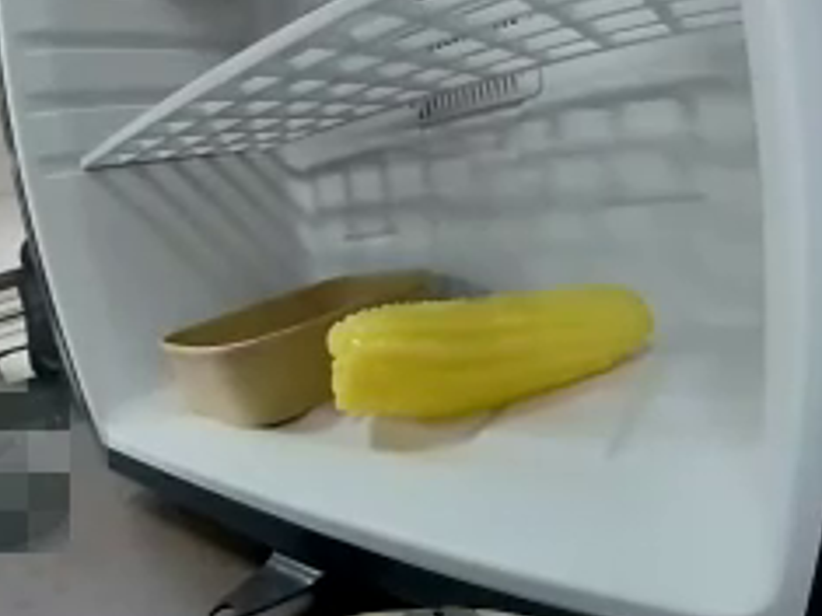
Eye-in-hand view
the yellow corn cob - width (cm)	4.6
camera depth of the yellow corn cob (cm)	21.6
